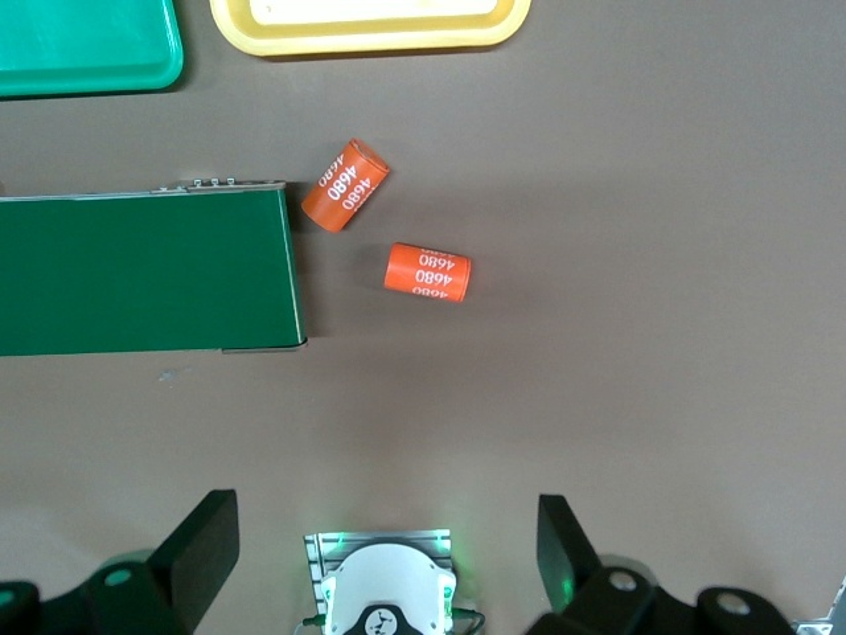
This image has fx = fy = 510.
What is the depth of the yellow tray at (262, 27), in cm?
43.0
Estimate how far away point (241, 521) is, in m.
0.681
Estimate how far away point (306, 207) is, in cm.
48.7
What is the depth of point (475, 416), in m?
0.614
